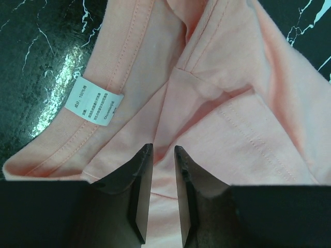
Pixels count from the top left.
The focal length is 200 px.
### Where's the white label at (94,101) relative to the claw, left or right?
Left

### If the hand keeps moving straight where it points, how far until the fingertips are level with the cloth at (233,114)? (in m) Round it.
About 0.02 m

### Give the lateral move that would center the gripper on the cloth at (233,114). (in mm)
Right by 51 mm

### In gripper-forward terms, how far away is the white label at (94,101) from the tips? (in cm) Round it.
About 2 cm

